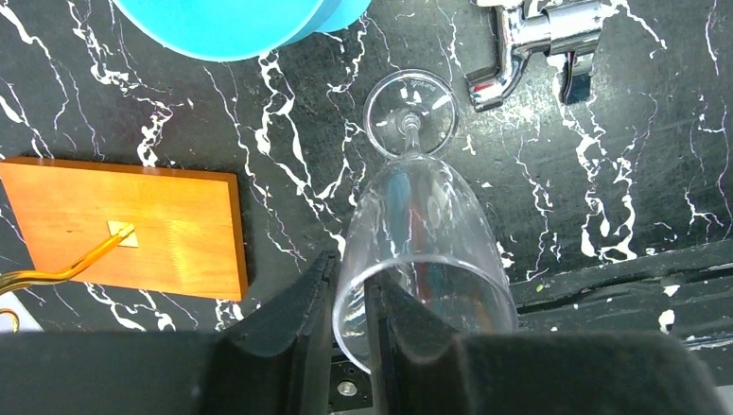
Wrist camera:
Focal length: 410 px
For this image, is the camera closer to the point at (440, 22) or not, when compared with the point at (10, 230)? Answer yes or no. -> yes
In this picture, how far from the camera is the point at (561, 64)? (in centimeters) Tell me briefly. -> About 27.7cm from the camera.
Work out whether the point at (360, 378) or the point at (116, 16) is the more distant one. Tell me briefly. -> That's the point at (360, 378).
